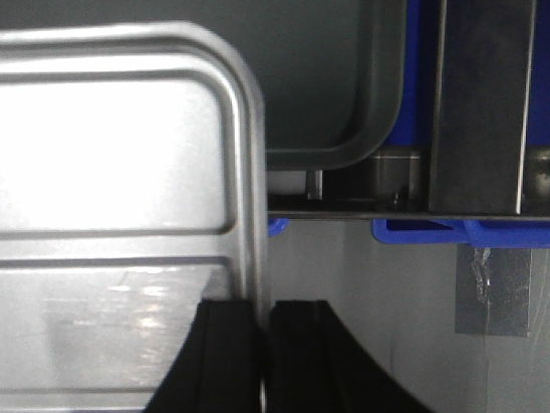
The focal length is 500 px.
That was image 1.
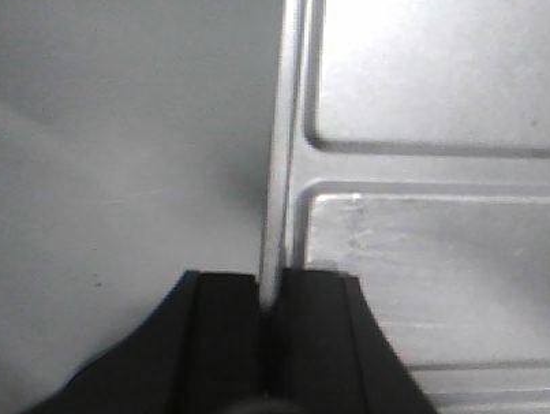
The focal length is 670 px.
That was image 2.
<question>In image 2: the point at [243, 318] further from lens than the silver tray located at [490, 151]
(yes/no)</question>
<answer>no</answer>
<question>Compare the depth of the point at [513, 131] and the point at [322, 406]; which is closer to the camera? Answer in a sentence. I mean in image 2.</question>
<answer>The point at [322, 406] is in front.</answer>
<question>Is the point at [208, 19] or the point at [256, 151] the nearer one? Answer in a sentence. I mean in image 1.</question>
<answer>That's the point at [256, 151].</answer>
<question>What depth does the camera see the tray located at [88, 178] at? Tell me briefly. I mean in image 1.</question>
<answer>12.1 centimeters from the camera.</answer>
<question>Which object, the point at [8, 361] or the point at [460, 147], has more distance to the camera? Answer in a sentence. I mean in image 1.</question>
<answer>It would be the point at [460, 147].</answer>
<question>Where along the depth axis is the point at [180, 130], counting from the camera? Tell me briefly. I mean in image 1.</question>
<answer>Approximately 11.8 centimeters.</answer>
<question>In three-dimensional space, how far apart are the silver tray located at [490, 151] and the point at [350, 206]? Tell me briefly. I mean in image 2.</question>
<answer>3.1 centimeters</answer>
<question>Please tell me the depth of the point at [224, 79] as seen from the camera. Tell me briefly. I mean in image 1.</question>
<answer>About 11.6 centimeters from the camera.</answer>
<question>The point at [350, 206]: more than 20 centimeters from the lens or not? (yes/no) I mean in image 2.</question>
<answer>no</answer>
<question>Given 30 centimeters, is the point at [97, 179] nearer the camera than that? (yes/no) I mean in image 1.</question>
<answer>yes</answer>
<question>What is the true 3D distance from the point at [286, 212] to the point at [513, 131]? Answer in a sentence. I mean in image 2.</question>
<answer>My estimate is 5.0 centimeters.</answer>
